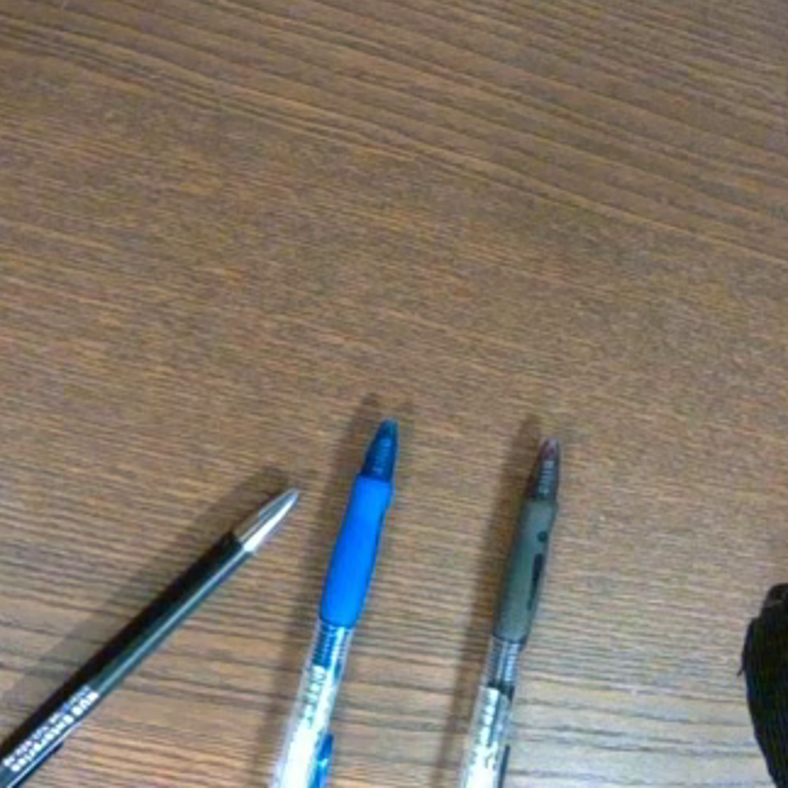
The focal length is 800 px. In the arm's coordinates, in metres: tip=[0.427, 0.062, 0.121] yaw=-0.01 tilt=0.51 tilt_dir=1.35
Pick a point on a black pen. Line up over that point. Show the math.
Black pen: pixel (237, 542)
Spot straight below the gripper: (320, 487)
Gap right in the image: about -0.023 m
Gap up in the image: about -0.014 m
Image right, in the arm's axes = (cos(yaw), sin(yaw)) = (cos(-0.01), sin(-0.01)) = (1.000, -0.010)
Image up, in the arm's axes = (-sin(yaw), cos(yaw)) = (0.010, 1.000)
Move = gap right * image right + gap up * image up = -0.023 * (1.000, -0.010) + (-0.014) * (0.010, 1.000) = (-0.023, -0.014) m
New position = tip + move = (0.427, 0.062) + (-0.023, -0.014) = (0.404, 0.048) m
Length of the move = sqrt((-0.023)^2 + (-0.014)^2) = 0.027 m
Lined up already (within 0.02 m)? 0.027 >= 0.02, so no
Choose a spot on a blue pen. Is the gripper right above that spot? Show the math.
Blue pen: pixel (308, 737)
Spot straight below the gripper: (320, 487)
Gap right in the image: about -0.003 m
Gap up in the image: about -0.068 m
Image right, in the arm's axes = (cos(yaw), sin(yaw)) = (cos(-0.01), sin(-0.01)) = (1.000, -0.010)
Image up, in the arm's axes = (-sin(yaw), cos(yaw)) = (0.010, 1.000)
Move = gap right * image right + gap up * image up = -0.003 * (1.000, -0.010) + (-0.068) * (0.010, 1.000) = (-0.004, -0.068) m
New position = tip + move = (0.427, 0.062) + (-0.004, -0.068) = (0.423, -0.006) m
Length of the move = sqrt((-0.004)^2 + (-0.068)^2) = 0.068 m
Lined up (within 0.02 m)? 0.068 >= 0.02, so no
